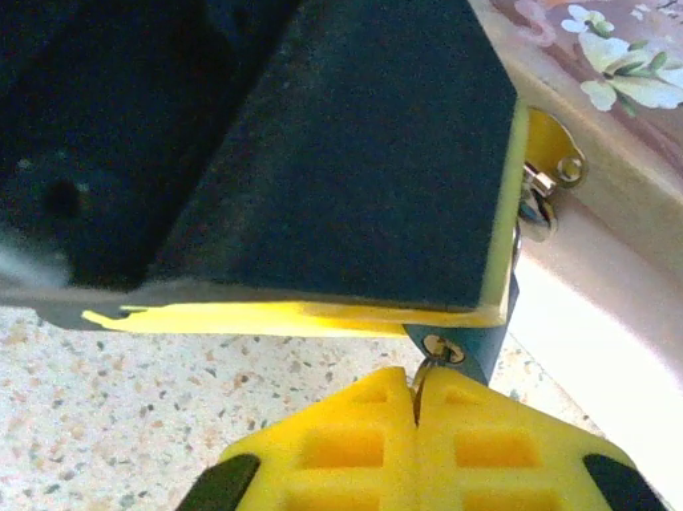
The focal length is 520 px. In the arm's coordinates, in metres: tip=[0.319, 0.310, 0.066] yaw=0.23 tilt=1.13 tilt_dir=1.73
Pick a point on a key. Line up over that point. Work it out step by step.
Key: pixel (421, 377)
Spot straight below the gripper: (419, 398)
Offset right in the image ≈ -0.001 m
Offset up in the image ≈ 0.001 m
Image right, in the arm's axes = (cos(yaw), sin(yaw)) = (cos(0.23), sin(0.23)) = (0.974, 0.228)
Image up, in the arm's axes = (-sin(yaw), cos(yaw)) = (-0.228, 0.974)
Move = offset right * image right + offset up * image up = -0.001 * (0.974, 0.228) + 0.001 * (-0.228, 0.974) = (-0.001, 0.001) m
Target = tip + move = (0.319, 0.310) + (-0.001, 0.001) = (0.318, 0.311) m
Distance to move = sqrt((-0.001)^2 + 0.001^2) = 0.001 m
Lined up already (within 0.02 m)? 0.001 < 0.02, so yes
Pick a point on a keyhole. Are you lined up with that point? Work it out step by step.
Keyhole: pixel (448, 347)
Spot straight below the gripper: (419, 398)
Offset right in the image ≈ 0.005 m
Offset up in the image ≈ 0.009 m
Image right, in the arm's axes = (cos(yaw), sin(yaw)) = (cos(0.23), sin(0.23)) = (0.974, 0.228)
Image up, in the arm's axes = (-sin(yaw), cos(yaw)) = (-0.228, 0.974)
Move = offset right * image right + offset up * image up = 0.005 * (0.974, 0.228) + 0.009 * (-0.228, 0.974) = (0.003, 0.010) m
Target = tip + move = (0.319, 0.310) + (0.003, 0.010) = (0.322, 0.320) m
Distance to move = sqrt(0.003^2 + 0.010^2) = 0.010 m
Lined up (within 0.02 m)? 0.010 < 0.02, so yes
